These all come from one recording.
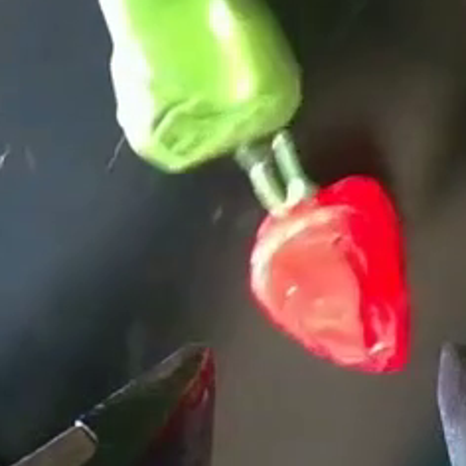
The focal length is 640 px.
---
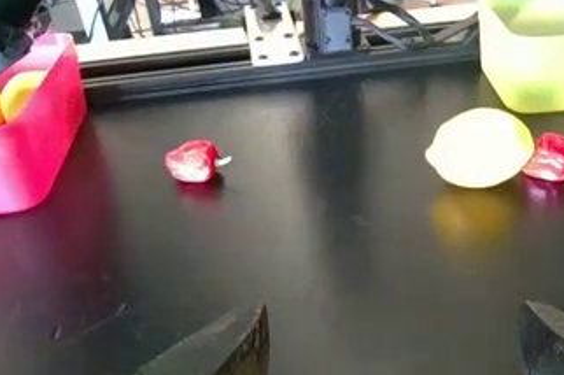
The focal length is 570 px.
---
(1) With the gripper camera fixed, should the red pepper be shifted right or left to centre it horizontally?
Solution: Left
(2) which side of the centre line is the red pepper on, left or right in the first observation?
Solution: Right
